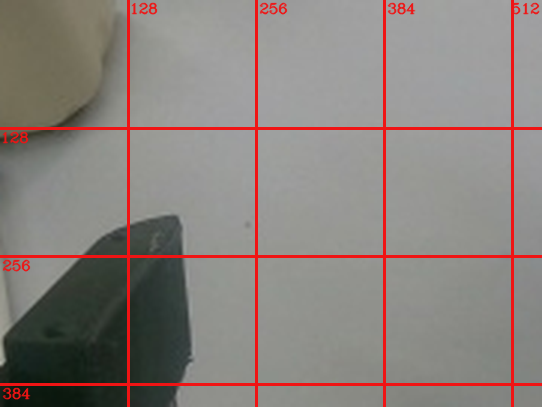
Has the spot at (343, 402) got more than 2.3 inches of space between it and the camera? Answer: Yep
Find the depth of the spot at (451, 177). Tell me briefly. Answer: 7.2 inches, roughly.
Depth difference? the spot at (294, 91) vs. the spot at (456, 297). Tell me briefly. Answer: The spot at (294, 91) is 2.3 inches farther back.
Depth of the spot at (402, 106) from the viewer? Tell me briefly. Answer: Approximately 8.0 inches.
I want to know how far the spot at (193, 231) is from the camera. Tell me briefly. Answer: I'd say 7.4 inches.
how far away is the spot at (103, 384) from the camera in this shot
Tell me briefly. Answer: 2.8 inches, roughly.
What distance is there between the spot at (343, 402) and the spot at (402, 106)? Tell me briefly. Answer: That's roughly 3.9 inches.
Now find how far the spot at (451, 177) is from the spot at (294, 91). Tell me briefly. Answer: Just about 2.5 inches.
